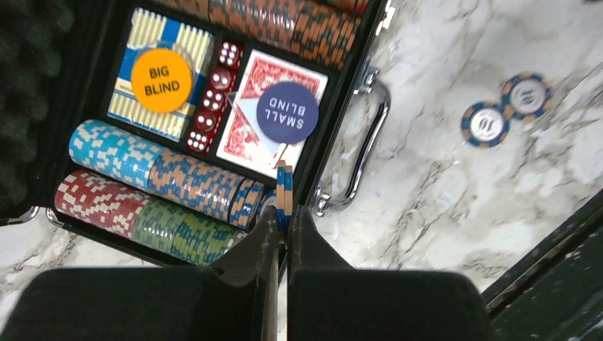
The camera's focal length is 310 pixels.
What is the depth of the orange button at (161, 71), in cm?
23.6
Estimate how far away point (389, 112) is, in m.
0.27
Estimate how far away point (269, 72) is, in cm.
24.4
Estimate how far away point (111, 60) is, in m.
0.25
